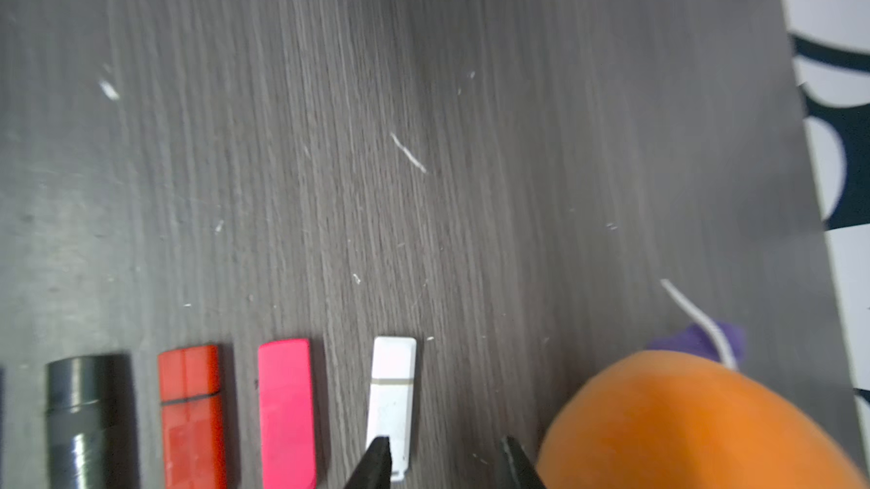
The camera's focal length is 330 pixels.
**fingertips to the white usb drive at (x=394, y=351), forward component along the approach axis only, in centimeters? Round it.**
Close to 5 cm.

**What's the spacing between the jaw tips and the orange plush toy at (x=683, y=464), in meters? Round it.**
0.06 m away.

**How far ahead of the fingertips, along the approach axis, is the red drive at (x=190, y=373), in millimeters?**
25 mm ahead.

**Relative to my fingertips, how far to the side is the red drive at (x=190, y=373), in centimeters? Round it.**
9 cm to the left, roughly.

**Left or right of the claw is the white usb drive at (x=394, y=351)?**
The white usb drive at (x=394, y=351)? left.

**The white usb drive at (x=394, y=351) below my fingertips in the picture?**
No.

